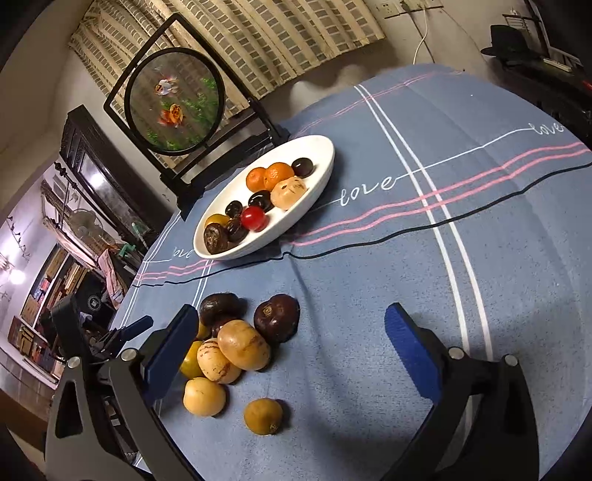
Input: What's farther from the viewpoint: the surface at 236,158 or the surface at 299,98?
Output: The surface at 299,98
Input: Which one is more distant from the lens: the surface at 314,400 or the surface at 356,137?
Output: The surface at 356,137
Input: Which is more close to camera, the surface at 402,271 or the surface at 304,126?
Output: The surface at 402,271
Input: How far are the surface at 226,369 and the surface at 299,98 from each other, in cm?
Output: Roughly 114.1 cm
Input: So is the surface at 226,369 further from the camera than 20 cm, would you say? True or false?
Output: False
